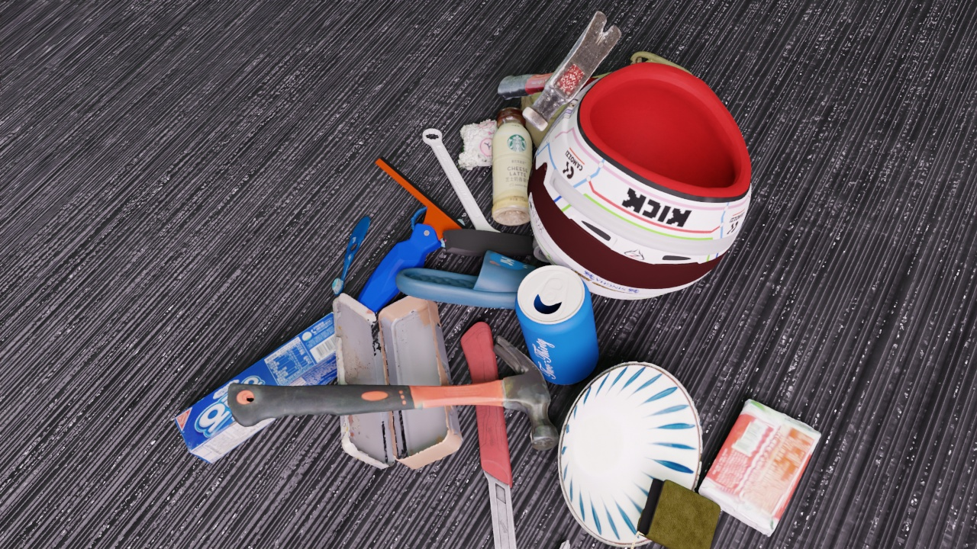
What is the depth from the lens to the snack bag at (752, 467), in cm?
70.1
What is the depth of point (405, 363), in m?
0.75
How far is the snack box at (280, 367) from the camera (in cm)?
85.4
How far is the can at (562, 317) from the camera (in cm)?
76.7
